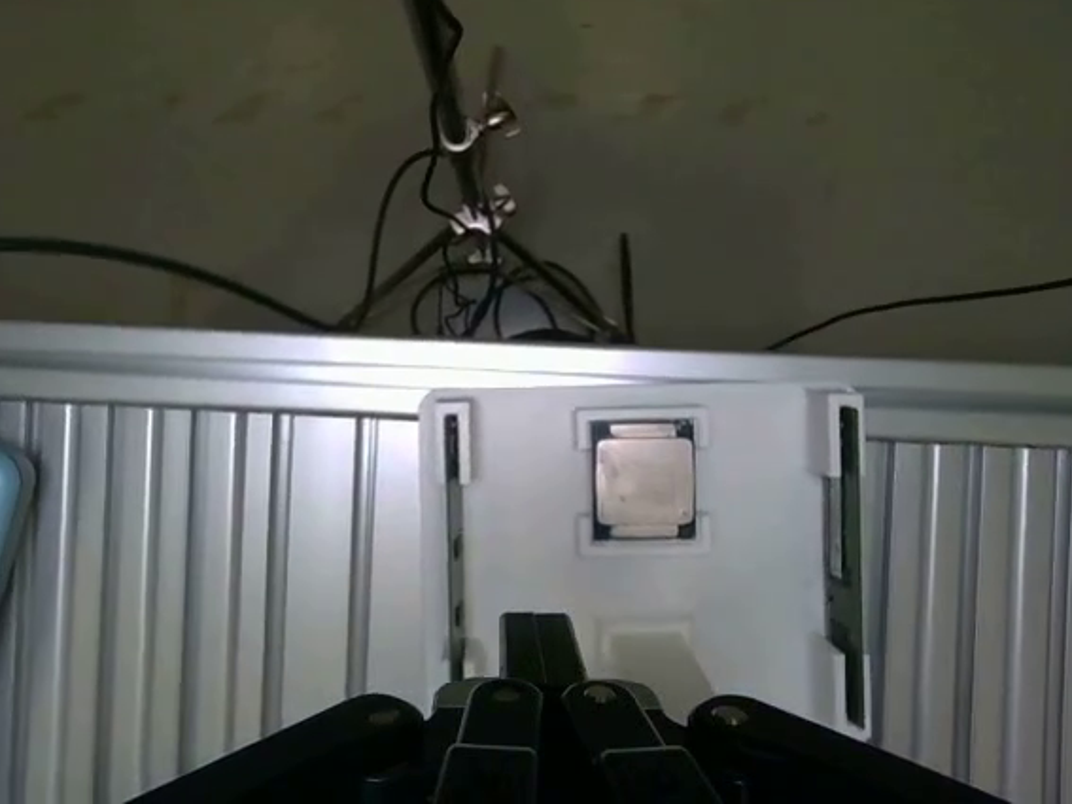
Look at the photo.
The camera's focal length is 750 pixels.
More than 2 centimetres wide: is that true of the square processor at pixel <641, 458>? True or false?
true
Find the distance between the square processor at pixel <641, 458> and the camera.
12.7 inches
